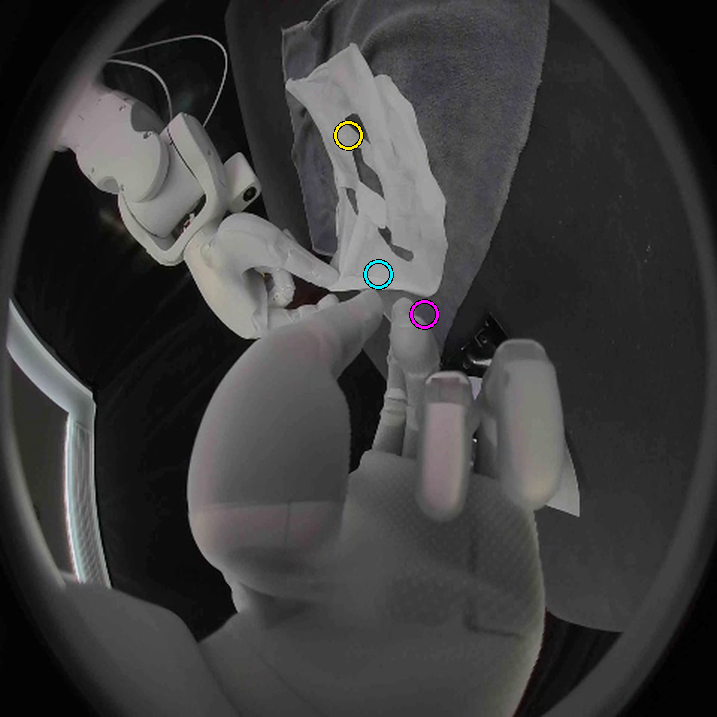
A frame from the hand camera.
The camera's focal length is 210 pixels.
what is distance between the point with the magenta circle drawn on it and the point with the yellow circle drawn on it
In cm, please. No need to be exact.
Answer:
17
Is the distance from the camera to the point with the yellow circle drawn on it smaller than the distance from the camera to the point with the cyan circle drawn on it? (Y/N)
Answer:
Y
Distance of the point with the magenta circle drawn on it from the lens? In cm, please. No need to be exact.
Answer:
21
